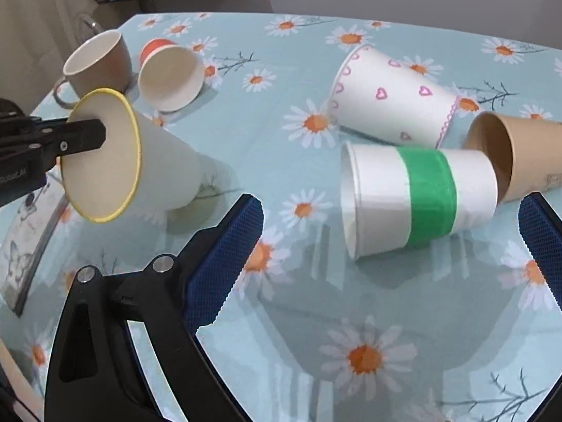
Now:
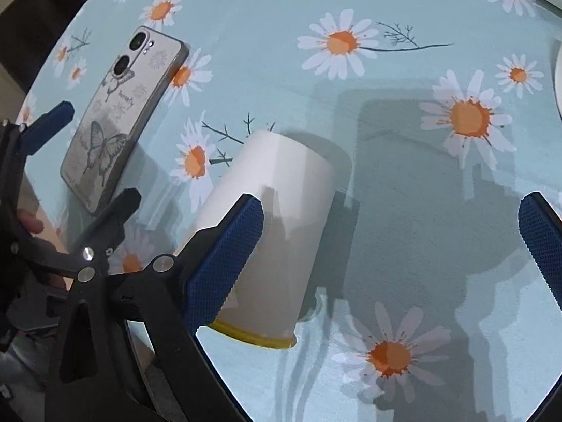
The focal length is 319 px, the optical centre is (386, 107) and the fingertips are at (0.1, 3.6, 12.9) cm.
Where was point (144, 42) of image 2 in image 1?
[44, 183]
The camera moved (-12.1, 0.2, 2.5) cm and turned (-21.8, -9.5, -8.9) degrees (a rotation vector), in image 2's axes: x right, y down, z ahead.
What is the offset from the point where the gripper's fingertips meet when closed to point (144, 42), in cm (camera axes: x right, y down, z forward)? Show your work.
Match in image 1: (44, 183)
Lens distortion: too large to triangulate
Depth ≈ 21.6 cm
Right of the camera ≈ -21.3 cm
Down from the camera ≈ -5.7 cm
Offset = (right, down, depth) - fingertips = (-21.3, -5.7, 21.6) - (0.1, 3.6, 12.9) = (-21.4, -9.3, 8.7) cm
Is that point where the fingertips would close? no
